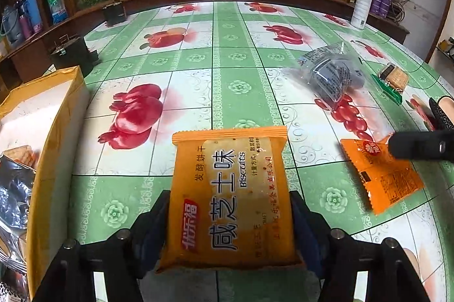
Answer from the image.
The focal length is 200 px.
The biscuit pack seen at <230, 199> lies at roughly 10.6 cm from the camera.
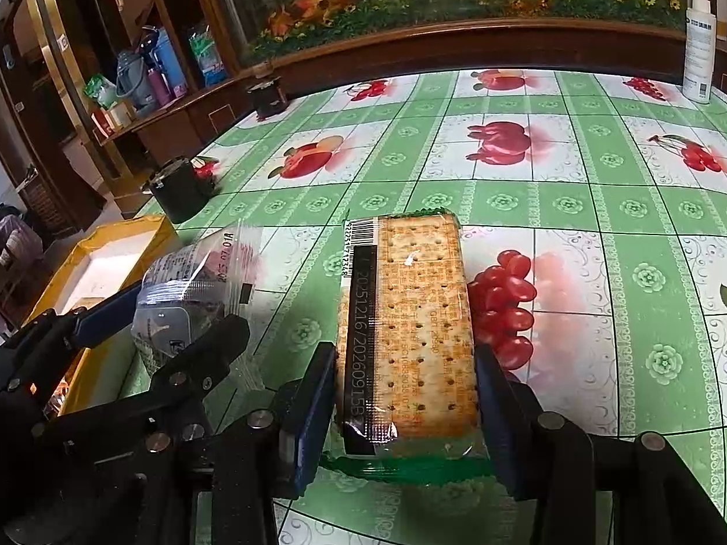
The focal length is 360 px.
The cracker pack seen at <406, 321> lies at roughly 12.0 cm from the camera.
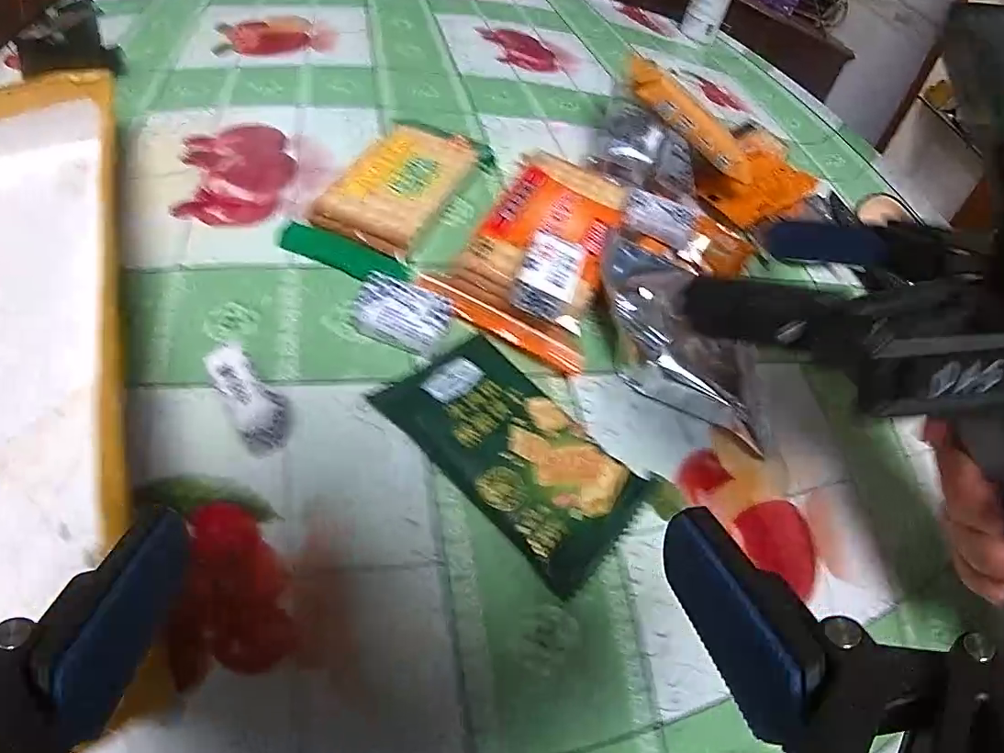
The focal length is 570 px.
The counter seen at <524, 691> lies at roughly 14.4 cm from the camera.
